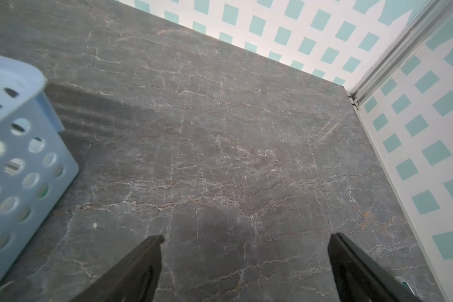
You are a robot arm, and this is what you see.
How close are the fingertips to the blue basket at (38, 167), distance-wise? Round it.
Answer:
Approximately 13 cm.
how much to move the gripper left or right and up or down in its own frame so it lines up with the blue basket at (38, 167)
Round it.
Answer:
12 cm left, then 3 cm up.
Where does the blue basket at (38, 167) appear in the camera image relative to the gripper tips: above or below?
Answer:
Above.
